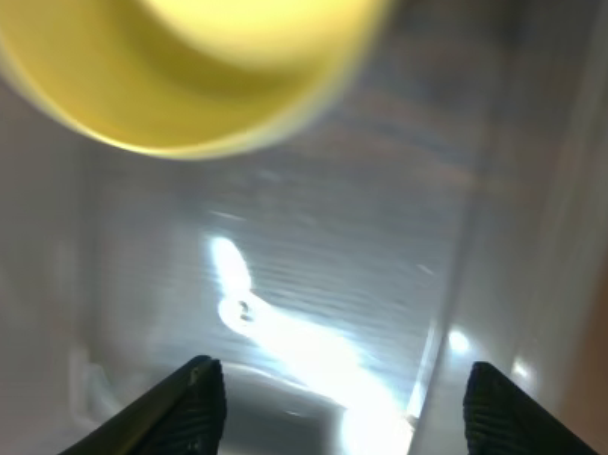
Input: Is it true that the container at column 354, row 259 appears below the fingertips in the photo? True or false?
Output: false
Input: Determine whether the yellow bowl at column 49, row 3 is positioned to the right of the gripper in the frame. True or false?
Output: false
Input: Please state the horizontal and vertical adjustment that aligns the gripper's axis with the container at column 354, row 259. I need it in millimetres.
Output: right by 5 and down by 21
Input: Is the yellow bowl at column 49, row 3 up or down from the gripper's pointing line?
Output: up
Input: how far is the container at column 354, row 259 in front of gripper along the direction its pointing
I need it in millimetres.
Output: 93
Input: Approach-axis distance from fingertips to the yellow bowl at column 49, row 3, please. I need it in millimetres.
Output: 77
